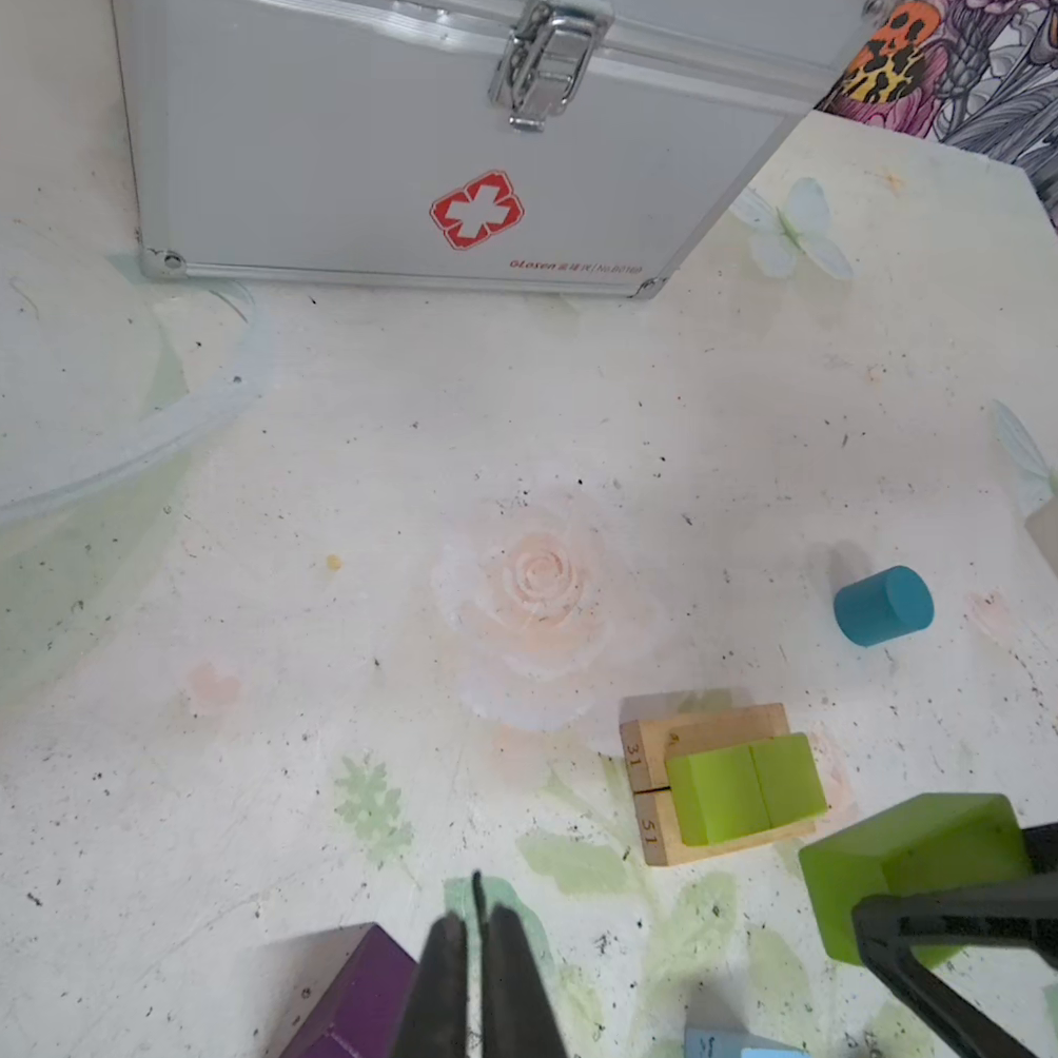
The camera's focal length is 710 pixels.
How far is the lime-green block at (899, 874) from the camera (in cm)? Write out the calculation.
Real size ≈ 6.6 cm
Edges: (815, 913), (1016, 822)
Size in the image = √((1016 − 815)² + (913 − 822)²) = 221 px
Distance = focal length × real size / size in the image = 710 × 6.6 / 221 = 21.2 cm
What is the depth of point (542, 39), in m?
0.221
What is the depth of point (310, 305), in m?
0.303
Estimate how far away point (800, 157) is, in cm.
49.3
